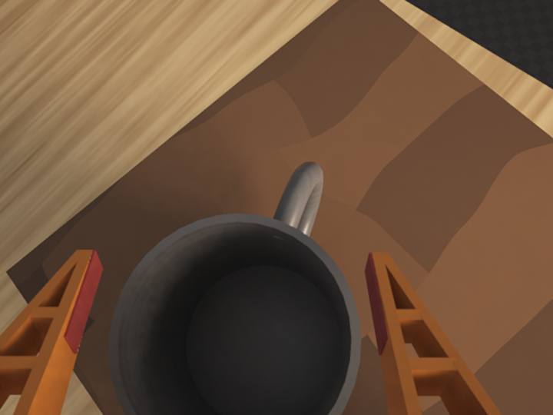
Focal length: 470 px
Between the mug and pixel column 20, row 135, which sits closer to the tool tip? mug
Forward distance along the gripper's pointing direction, fingertips to pixel column 295, row 362? Report lengths in meters. Number only. 0.015
How far sideways must you move the gripper to be aligned with pixel column 432, row 71? Report lengths in meters. Number only. Use signs: + is left. -0.103
Do we move right or left to line up with pixel column 295, row 362? right
